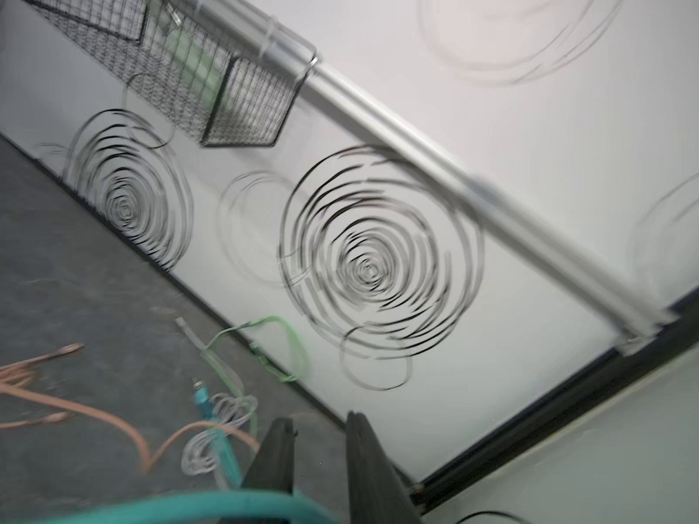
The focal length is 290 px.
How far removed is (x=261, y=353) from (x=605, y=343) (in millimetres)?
521

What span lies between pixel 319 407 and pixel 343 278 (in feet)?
0.73

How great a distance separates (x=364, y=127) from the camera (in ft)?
1.26

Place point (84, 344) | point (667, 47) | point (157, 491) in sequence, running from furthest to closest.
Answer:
1. point (84, 344)
2. point (667, 47)
3. point (157, 491)

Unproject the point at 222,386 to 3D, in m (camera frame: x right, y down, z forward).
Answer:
(-0.200, 0.182, 0.438)

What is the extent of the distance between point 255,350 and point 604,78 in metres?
0.60

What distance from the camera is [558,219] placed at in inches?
15.64

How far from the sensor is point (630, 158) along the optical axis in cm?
36.5

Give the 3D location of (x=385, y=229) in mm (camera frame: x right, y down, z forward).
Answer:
(52, -46, 454)

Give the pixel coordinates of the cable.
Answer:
(204, 505)

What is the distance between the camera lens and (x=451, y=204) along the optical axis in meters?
0.42

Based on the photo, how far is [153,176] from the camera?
20.77 inches

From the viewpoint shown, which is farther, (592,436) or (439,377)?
(439,377)

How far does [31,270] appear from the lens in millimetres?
388

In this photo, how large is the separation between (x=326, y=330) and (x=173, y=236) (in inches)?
13.76

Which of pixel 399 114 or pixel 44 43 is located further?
pixel 44 43

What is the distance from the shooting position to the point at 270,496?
6.0 centimetres

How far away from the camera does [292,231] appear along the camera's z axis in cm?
49.3
